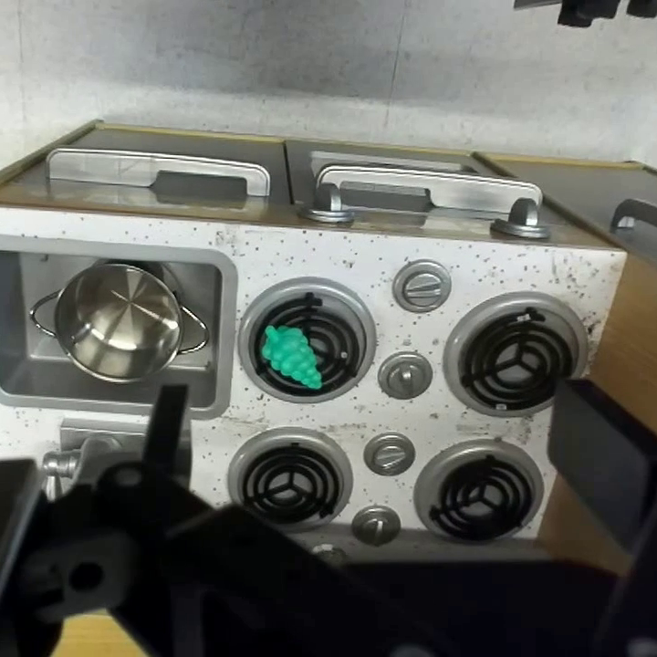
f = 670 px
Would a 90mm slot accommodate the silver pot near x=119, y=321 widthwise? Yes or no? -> no
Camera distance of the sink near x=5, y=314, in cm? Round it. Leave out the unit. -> 68
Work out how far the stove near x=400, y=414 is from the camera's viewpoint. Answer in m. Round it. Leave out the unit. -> 0.67
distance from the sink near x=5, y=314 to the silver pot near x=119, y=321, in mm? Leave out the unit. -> 113
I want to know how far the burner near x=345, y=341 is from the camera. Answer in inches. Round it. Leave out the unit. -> 25
